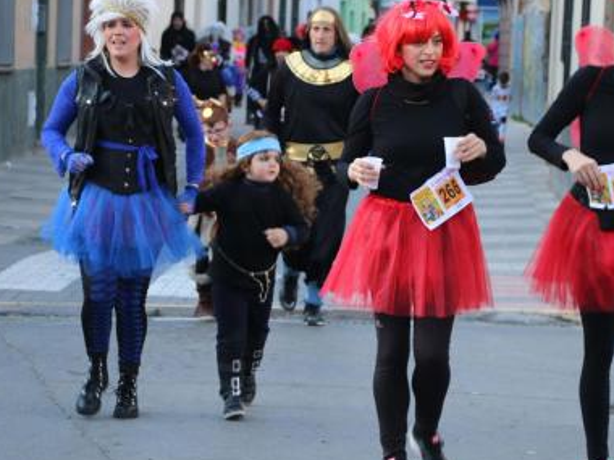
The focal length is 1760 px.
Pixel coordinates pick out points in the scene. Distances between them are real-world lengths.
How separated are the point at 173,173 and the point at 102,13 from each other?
2.49 feet

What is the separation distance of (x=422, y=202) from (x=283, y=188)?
6.47 feet

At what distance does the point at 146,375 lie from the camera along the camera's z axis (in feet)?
29.3

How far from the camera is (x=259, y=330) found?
26.5 feet

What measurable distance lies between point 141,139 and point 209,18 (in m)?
37.4

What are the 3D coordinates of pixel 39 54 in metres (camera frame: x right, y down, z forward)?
(-3.81, -2.51, 25.17)

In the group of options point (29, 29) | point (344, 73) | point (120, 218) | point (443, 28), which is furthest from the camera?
point (29, 29)

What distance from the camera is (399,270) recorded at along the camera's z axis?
6264mm

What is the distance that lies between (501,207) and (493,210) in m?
0.42

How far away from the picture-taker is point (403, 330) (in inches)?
251

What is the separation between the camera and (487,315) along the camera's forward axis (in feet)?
38.3

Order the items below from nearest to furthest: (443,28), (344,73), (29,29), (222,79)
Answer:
1. (443,28)
2. (344,73)
3. (222,79)
4. (29,29)

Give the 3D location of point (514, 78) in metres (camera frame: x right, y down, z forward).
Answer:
(4.82, -3.53, 40.65)

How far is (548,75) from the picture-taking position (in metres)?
28.4

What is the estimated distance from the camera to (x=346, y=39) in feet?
35.1

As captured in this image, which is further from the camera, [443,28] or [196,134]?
[196,134]

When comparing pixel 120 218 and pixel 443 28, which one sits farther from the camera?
pixel 120 218

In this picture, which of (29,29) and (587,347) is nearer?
(587,347)

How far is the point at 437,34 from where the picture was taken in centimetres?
620

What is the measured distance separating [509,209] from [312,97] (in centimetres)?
865

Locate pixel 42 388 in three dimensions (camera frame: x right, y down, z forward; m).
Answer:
(-1.26, 0.75, 8.43)

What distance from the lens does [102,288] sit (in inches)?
301

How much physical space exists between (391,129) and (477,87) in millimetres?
393
